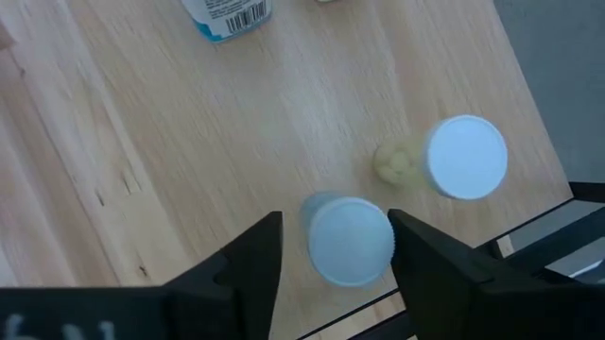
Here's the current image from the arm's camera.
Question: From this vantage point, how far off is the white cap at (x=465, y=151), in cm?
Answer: approx. 9.6 centimetres

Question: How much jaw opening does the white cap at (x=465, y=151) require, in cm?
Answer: approx. 2.7 centimetres

